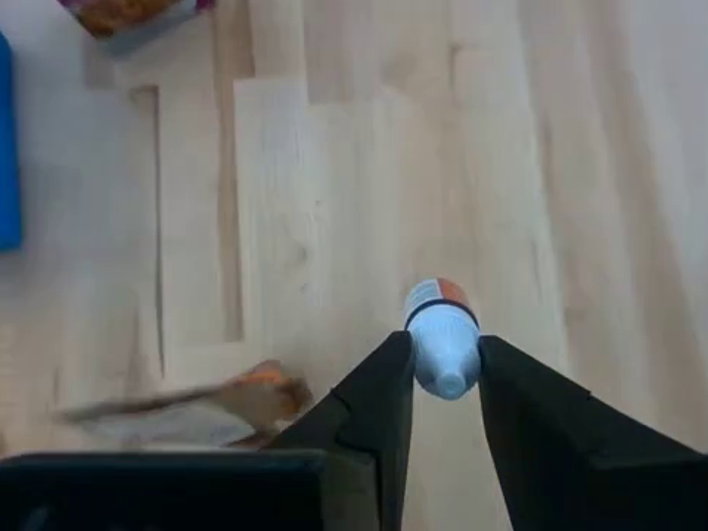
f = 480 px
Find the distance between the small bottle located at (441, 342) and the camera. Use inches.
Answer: 4.0 inches
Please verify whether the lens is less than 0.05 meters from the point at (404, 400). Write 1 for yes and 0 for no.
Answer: 0
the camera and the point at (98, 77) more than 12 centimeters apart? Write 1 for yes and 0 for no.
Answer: 1
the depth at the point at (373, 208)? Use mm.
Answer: 275 millimeters
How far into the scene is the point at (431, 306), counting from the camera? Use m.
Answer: 0.113 meters
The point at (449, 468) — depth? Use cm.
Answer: 24.8 centimeters
